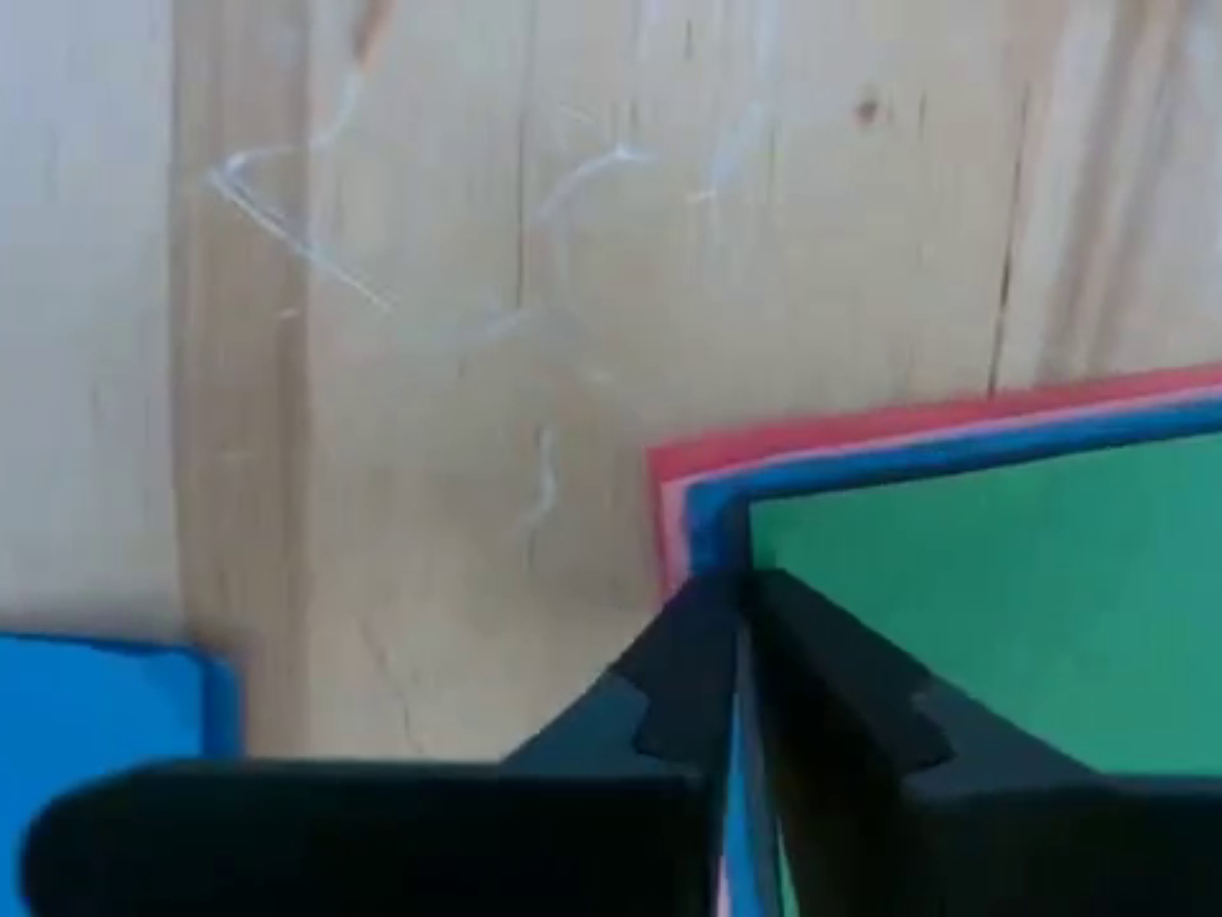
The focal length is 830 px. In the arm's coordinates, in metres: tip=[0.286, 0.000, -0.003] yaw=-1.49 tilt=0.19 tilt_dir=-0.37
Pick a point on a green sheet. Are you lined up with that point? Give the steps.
Green sheet: pixel (1190, 599)
Spot straight below the gripper: (744, 606)
Error right in the image ≈ 0.066 m
Error up in the image ≈ -0.002 m
Image right, in the arm's axes = (cos(yaw), sin(yaw)) = (cos(-1.49), sin(-1.49)) = (0.081, -0.997)
Image up, in the arm's axes = (-sin(yaw), cos(yaw)) = (0.997, 0.081)
Move = error right × image right + error up × image up = 0.066 × (0.081, -0.997) + (-0.002) × (0.997, 0.081) = (0.003, -0.066) m
Goal = tip + move = (0.286, 0.000) + (0.003, -0.066) = (0.289, -0.066) m
Distance to move = √(0.003² + (-0.066)²) = 0.066 m
Lined up (within 0.02 m)? 0.066 ≥ 0.02, so no
